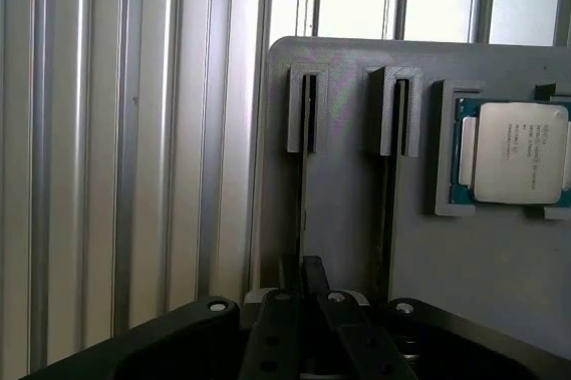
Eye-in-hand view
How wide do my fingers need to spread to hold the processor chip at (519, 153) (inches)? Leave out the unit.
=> 1.5
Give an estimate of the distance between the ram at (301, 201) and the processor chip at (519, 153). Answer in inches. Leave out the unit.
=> 3.7
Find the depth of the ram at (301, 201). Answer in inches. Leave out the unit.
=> 6.9
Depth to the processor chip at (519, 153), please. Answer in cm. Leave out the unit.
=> 16.4
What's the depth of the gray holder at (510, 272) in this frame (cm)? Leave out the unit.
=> 18.1
